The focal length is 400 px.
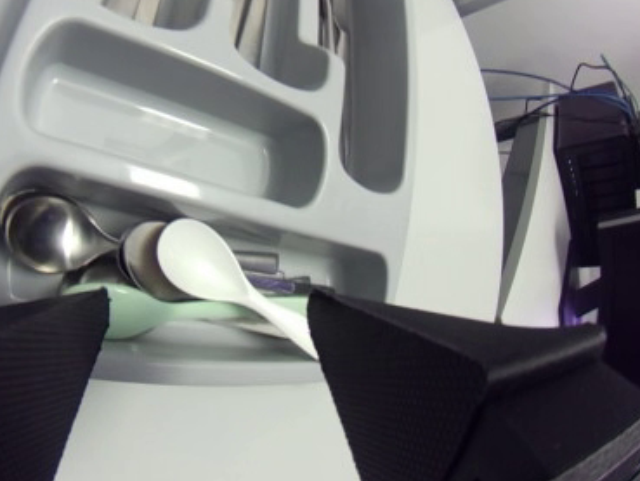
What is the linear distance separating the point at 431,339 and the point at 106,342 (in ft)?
0.377

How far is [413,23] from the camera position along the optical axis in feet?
0.754

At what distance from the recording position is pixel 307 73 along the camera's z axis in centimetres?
18.2

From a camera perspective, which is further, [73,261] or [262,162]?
[262,162]

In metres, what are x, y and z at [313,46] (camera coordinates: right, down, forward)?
(0.001, -0.098, 0.184)

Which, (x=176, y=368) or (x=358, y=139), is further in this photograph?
(x=358, y=139)

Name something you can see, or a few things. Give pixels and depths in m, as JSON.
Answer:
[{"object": "white spoon", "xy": [203, 261], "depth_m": 0.150}, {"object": "shiny silver spoon", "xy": [35, 231], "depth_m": 0.107}]

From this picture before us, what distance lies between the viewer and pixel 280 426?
8.17 inches

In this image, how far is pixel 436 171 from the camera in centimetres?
33.3

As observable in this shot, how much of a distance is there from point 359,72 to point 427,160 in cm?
11.0

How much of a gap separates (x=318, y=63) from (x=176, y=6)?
0.248 feet

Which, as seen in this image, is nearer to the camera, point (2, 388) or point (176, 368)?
point (2, 388)

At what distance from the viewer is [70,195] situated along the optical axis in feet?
0.394

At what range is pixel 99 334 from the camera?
0.099 meters

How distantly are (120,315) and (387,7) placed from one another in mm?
247

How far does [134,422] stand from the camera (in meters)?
0.150

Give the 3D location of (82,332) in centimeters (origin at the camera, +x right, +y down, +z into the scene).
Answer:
(-5.8, 2.5, 8.4)

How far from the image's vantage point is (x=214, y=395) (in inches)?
7.04
